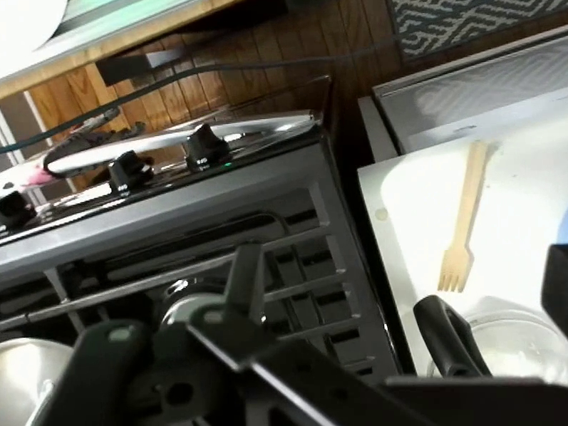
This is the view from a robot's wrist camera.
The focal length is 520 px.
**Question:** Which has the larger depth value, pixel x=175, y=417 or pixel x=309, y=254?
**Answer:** It's pixel x=309, y=254.

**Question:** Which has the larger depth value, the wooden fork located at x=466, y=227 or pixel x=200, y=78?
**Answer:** It's pixel x=200, y=78.

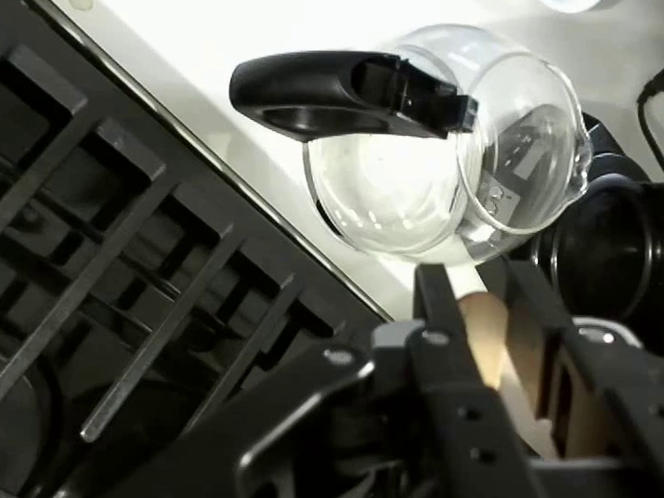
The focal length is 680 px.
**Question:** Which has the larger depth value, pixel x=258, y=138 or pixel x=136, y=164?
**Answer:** It's pixel x=258, y=138.

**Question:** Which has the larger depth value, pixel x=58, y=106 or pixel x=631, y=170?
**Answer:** It's pixel x=631, y=170.

